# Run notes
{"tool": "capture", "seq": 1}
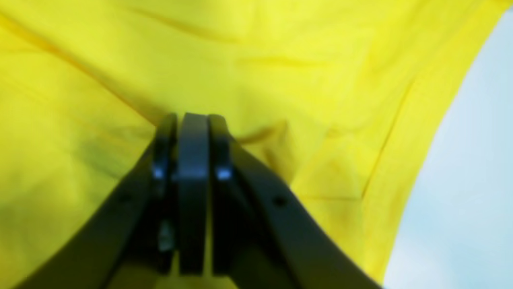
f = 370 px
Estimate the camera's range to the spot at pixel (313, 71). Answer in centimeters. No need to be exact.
14 centimetres
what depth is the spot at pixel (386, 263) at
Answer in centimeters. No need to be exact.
15 centimetres
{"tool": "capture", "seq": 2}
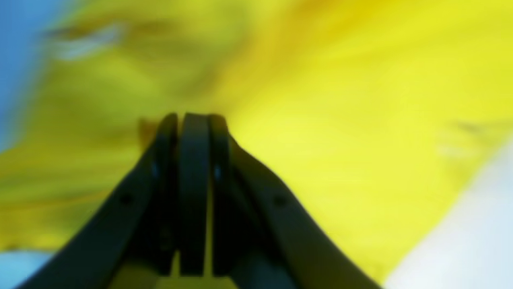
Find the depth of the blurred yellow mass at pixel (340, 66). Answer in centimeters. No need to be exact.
18 centimetres
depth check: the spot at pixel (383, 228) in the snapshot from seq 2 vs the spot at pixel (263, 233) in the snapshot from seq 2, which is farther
the spot at pixel (383, 228) in the snapshot from seq 2
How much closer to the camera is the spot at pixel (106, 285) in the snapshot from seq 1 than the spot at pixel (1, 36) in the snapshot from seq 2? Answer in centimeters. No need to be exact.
13 centimetres
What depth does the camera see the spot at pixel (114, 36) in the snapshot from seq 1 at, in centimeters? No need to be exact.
14 centimetres
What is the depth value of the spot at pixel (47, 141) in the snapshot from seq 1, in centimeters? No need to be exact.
13 centimetres
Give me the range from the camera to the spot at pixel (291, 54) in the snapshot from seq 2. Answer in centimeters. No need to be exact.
18 centimetres
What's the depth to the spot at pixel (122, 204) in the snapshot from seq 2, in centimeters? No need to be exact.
8 centimetres
